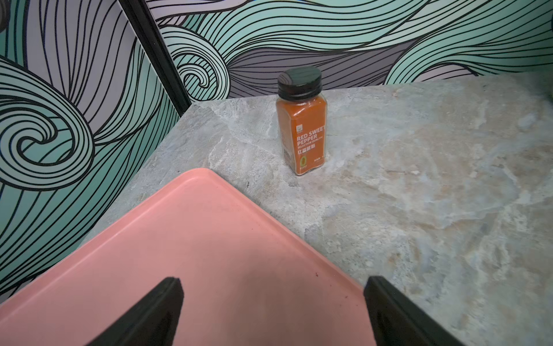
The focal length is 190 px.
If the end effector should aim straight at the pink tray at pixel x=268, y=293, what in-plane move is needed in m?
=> Left by 0.005 metres, down by 0.067 metres.
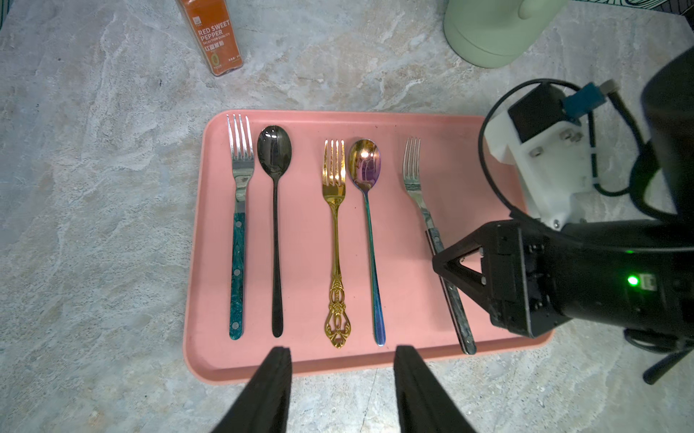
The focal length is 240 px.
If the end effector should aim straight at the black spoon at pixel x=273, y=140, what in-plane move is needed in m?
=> Left by 0.078 metres, up by 0.038 metres.
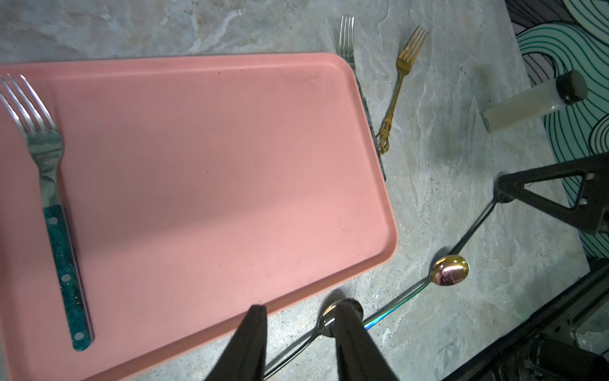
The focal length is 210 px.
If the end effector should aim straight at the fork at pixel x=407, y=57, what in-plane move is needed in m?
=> Right by 0.172 metres, up by 0.114 metres.
